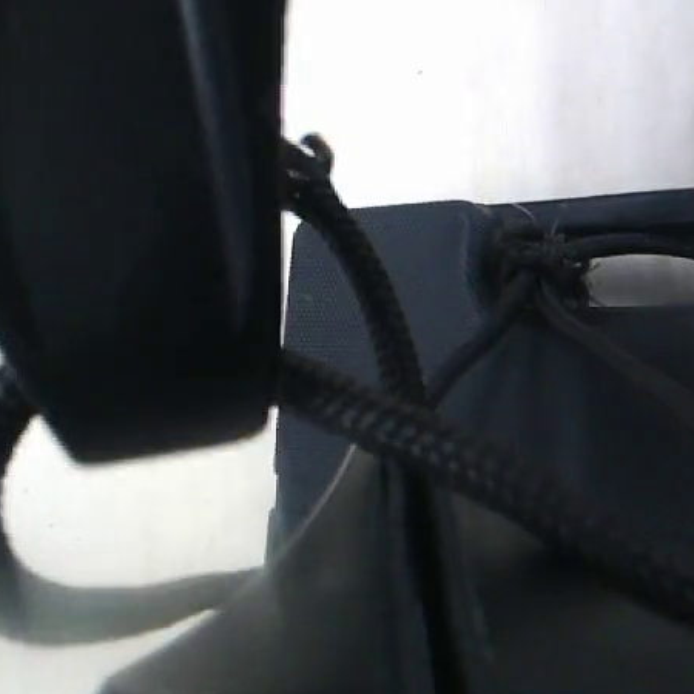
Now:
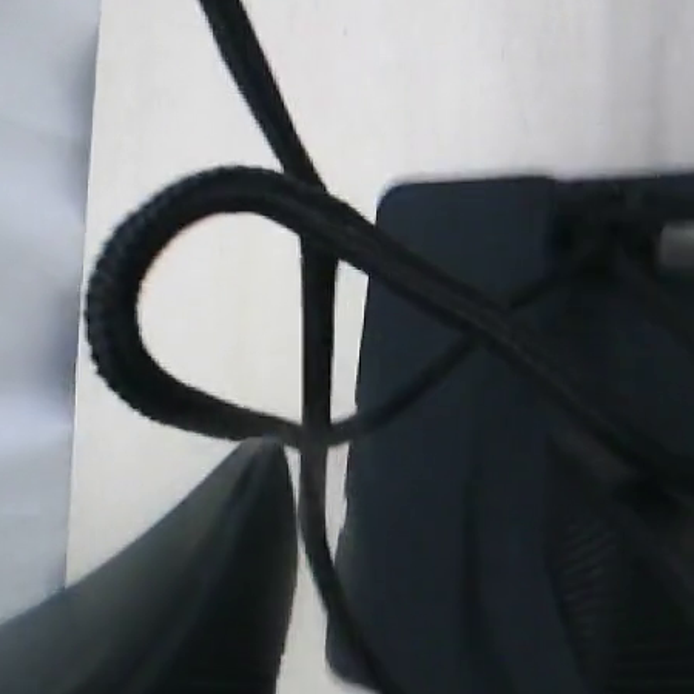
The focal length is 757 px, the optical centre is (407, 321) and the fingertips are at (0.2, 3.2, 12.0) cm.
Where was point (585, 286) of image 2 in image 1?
[516, 327]
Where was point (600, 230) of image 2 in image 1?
[528, 265]
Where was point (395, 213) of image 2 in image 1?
[309, 251]
